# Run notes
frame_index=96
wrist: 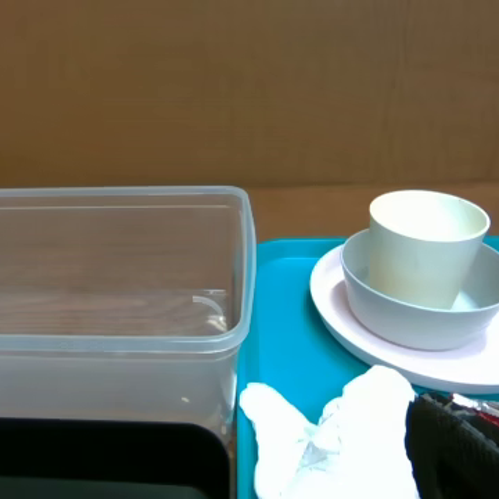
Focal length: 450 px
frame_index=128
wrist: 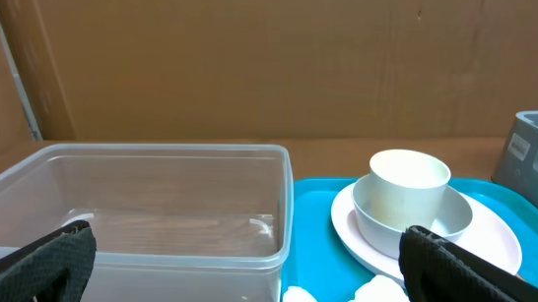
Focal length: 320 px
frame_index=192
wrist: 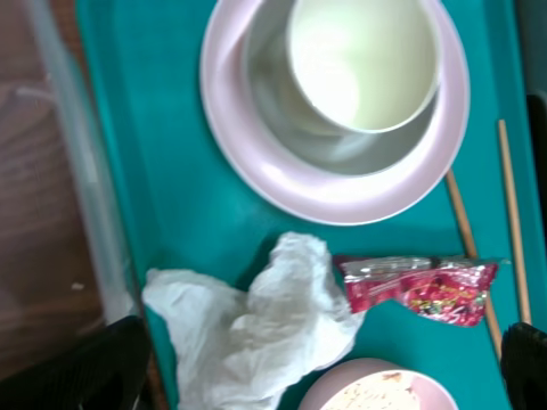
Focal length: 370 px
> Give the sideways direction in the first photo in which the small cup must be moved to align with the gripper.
Left
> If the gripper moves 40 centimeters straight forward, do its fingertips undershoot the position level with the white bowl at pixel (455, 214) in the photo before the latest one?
Nope
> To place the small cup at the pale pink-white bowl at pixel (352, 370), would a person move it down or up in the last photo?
Down
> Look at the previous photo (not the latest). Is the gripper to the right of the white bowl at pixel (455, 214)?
Nope
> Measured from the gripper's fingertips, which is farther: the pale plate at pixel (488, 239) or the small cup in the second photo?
The pale plate
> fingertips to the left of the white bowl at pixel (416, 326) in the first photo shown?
Yep
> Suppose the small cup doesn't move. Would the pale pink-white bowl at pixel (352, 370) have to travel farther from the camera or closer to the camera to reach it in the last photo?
Closer
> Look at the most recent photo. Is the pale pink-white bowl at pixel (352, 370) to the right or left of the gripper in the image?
Right
